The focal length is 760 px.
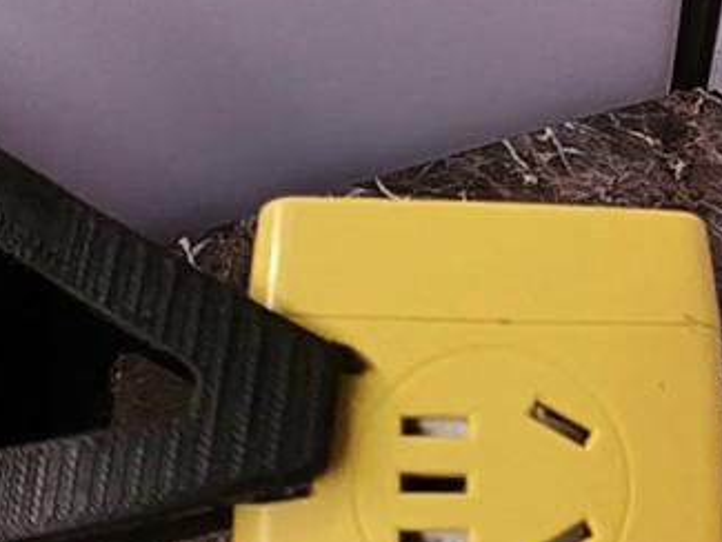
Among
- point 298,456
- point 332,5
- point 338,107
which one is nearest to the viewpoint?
point 298,456

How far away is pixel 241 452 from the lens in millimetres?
78

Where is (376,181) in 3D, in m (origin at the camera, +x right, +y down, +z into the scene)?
(0.012, -0.073, 0.613)

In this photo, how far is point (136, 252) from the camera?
0.269 feet

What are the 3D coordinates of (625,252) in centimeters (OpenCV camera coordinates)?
(3.3, -0.3, 9.3)

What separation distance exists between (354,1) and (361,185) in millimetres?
148

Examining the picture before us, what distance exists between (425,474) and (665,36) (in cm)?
73.6

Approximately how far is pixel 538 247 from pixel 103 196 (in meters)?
0.551

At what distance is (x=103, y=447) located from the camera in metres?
0.076

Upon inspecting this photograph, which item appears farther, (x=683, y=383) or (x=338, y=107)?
(x=338, y=107)

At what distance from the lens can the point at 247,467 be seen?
7.7 centimetres

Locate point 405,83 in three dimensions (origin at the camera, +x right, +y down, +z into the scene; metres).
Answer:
(0.036, -0.158, 0.629)

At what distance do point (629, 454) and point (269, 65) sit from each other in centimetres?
53.5

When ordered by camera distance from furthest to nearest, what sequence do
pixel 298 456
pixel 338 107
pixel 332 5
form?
pixel 338 107 > pixel 332 5 > pixel 298 456

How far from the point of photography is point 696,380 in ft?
0.284

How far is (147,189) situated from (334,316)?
548mm

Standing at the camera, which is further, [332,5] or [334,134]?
[334,134]

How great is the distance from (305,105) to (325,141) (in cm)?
4.0

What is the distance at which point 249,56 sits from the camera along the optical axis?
1.856ft

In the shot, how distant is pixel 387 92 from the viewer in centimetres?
62.9

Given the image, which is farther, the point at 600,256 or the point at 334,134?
the point at 334,134

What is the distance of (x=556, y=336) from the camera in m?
0.088

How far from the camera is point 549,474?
8.2 cm
